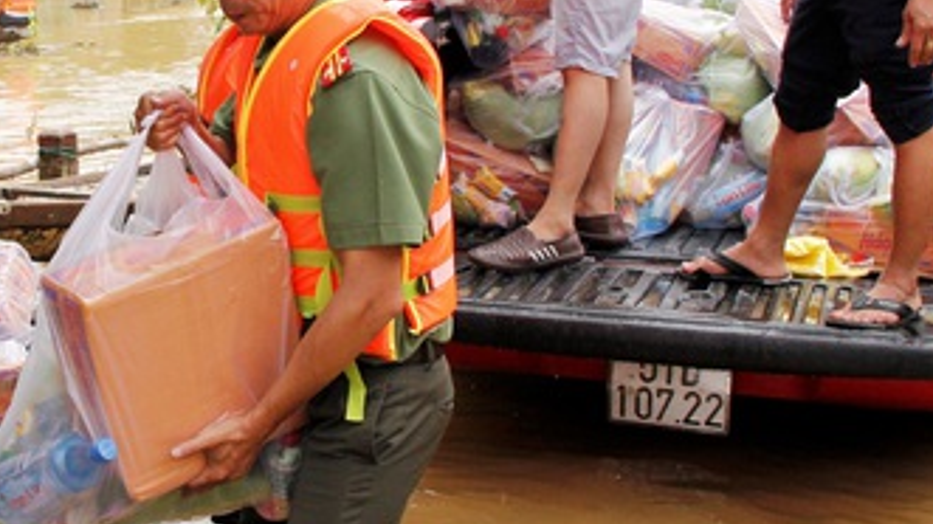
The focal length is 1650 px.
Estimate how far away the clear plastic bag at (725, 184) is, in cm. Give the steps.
Opposite edges: (742, 142), (693, 227)
Physical size ≈ 32.6 cm
Size in pixels = sqrt((742 - 693)^2 + (227 - 142)^2) = 98 px
Depth = focal length * physical size / size in pixels = 1650 * 32.6 / 98 = 548.9 cm
